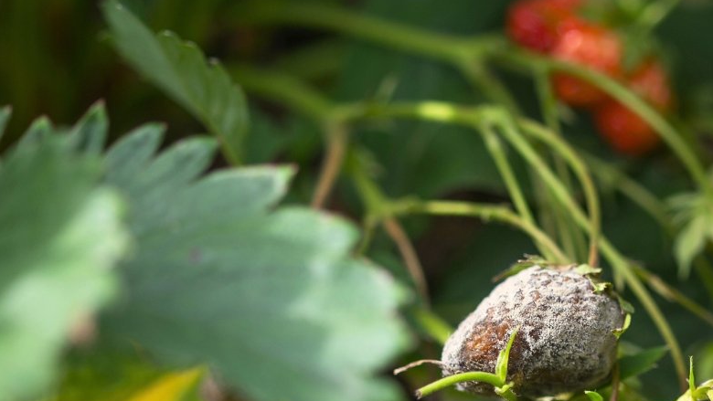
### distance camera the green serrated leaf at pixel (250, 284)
The green serrated leaf at pixel (250, 284) sits about 21.4cm away.

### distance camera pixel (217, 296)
Pixel (217, 296) sits about 21.1cm away.

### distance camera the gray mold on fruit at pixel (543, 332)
The gray mold on fruit at pixel (543, 332) sits about 24.2cm away.

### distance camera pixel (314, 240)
Pixel (314, 240) sits about 21.8cm away.

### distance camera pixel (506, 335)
Pixel (506, 335) sits about 24.4cm away.

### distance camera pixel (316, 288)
Pixel (316, 288) sits about 21.4cm away.

